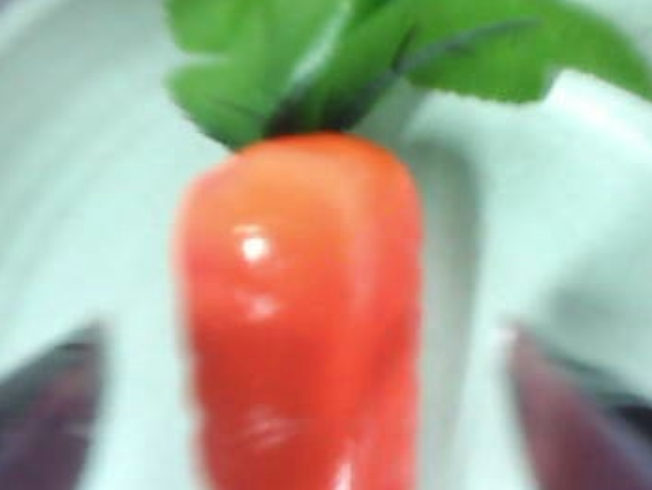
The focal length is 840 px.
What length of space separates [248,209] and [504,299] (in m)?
0.055

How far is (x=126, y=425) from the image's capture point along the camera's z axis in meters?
0.164

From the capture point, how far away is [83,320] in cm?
16.8

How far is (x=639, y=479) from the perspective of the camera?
94 millimetres

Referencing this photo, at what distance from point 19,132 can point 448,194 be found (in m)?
0.090

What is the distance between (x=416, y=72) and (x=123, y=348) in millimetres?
77

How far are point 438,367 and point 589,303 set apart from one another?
0.029 metres

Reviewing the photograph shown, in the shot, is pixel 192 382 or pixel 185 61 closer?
pixel 192 382

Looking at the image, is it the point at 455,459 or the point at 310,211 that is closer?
the point at 310,211

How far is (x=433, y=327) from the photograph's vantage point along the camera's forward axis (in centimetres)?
15.7

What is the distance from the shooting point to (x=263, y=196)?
123 millimetres

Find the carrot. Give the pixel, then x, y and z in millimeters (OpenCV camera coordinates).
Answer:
(305,350), at (-3, 15, 122)

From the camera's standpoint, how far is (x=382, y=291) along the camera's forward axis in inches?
4.88

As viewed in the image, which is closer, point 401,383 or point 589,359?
point 401,383

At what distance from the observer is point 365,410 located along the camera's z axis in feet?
0.407

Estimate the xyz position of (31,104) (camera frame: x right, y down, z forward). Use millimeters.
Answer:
(-62, -30, 175)

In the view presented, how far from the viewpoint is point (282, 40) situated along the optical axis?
146 millimetres

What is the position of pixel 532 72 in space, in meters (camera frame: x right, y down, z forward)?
(0.036, -0.030, 0.146)
